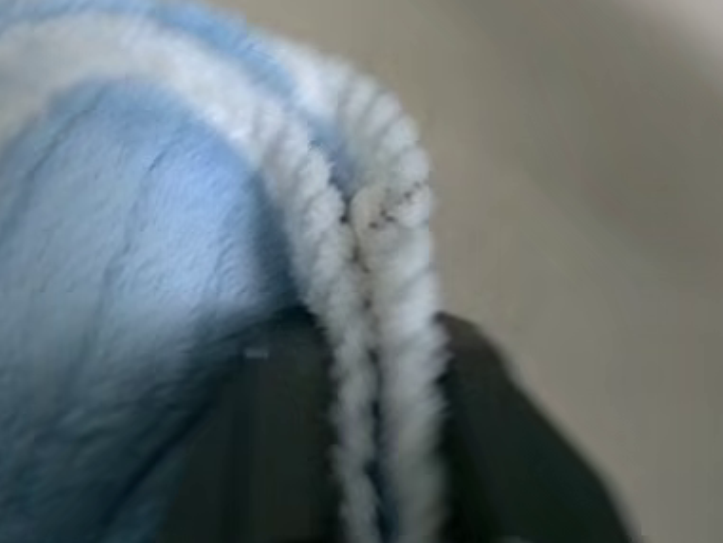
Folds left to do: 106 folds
Given 0.1 m, is point x=133, y=488 nearer the camera than that? Return a boolean. Answer: True
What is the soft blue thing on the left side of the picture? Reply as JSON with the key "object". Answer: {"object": "blue fabric, possibly a towel"}
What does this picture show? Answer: A blurry close-up of soft blue fabric with thick, fluffy white ridges along it, next to dark gripper-like parts and a plain beige surface.
Which is nearer to the camera, would you say: point x=401, y=205 or point x=350, y=498? Answer: point x=350, y=498
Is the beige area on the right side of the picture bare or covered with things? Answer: Mostly bare
Estimate the distance between the camera and the towel at x=380, y=378. Report lengths in m. A rough figure will do. Leave out the unit. Answer: 0.07
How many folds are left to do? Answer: There are 106 folds left to do.
Not the pixel distance, the real one: how far is point x=126, y=103 from the towel at x=380, y=378 (m)? A rough figure will do. Leave out the unit. Answer: 0.04
